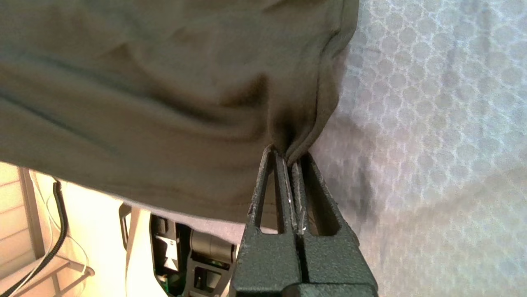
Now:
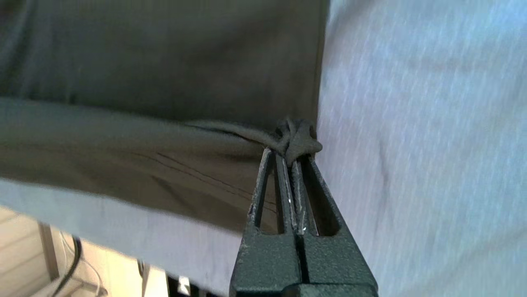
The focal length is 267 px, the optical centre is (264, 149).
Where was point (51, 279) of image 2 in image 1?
[36, 257]
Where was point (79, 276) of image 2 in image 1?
[66, 255]
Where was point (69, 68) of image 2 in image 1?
out of view
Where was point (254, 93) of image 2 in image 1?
out of view
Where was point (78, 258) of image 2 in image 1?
[64, 234]
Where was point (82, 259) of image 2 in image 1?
[69, 236]
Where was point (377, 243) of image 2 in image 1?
[457, 101]
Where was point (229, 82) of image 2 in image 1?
out of view
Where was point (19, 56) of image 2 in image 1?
out of view
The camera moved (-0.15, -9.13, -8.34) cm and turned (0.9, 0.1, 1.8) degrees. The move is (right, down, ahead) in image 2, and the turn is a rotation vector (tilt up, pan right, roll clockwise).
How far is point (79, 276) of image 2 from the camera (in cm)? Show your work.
Same point in image 1: (66, 255)
Lens distortion: small
Corrected for the turn = (66, 255) rotated by (-0.9, -0.1, -1.8) degrees = (67, 266)
Shift in x = 67 - 79 = -12 px
Pixels from centre = 67 - 264 = -197 px
Depth = (focal length × move right - pixels from centre × move ahead) / shift = (267 × (-0.15) - (-197) × (-8.34)) / (-12) = (-40.05 - 1642.98) / (-12) = -1683.03 / (-12) = 140.3 cm
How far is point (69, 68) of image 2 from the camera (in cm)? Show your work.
Same point in image 1: out of view, so can't triangulate
Depth by eye ≈ 22.6 cm
